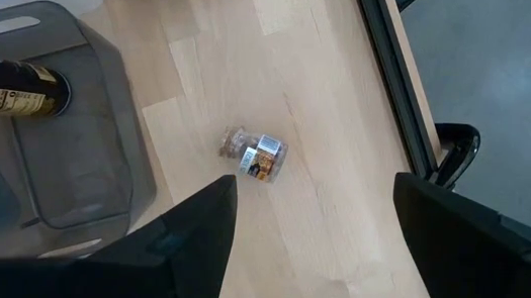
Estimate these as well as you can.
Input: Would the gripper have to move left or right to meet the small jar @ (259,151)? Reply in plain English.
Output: The small jar @ (259,151) is positioned to the gripper's left.
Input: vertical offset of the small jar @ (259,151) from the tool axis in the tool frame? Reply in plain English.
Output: In gripper coordinates, the vertical correction needed to align with the small jar @ (259,151) is 6.1 centimeters down.
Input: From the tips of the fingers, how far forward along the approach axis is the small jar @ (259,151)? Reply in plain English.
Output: Along where the gripper points, the separation between its tips and the small jar @ (259,151) is 17.7 centimeters.
